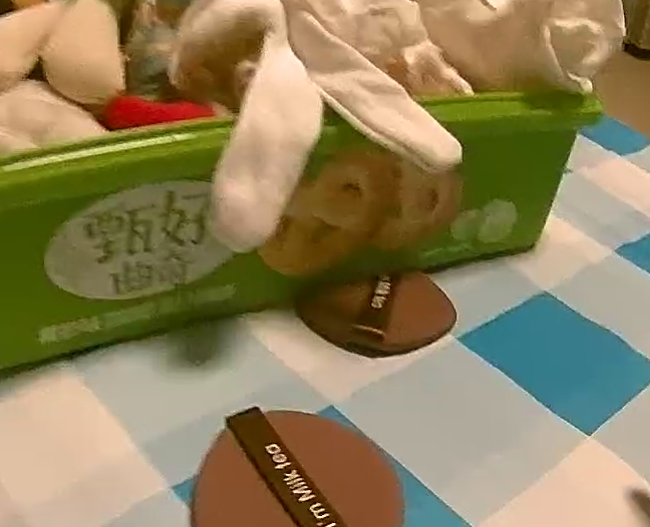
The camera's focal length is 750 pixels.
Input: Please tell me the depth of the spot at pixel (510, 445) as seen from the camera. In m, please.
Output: It's about 0.204m away.
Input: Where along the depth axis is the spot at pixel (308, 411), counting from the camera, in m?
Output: I'd say 0.207m.
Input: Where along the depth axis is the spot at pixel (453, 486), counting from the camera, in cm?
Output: 18.9cm from the camera.
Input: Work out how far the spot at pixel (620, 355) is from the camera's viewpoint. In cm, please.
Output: Maybe 24.8cm.
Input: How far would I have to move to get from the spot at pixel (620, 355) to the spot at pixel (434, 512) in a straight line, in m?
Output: Looks like 0.106m.
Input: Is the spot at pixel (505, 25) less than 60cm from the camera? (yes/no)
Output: yes
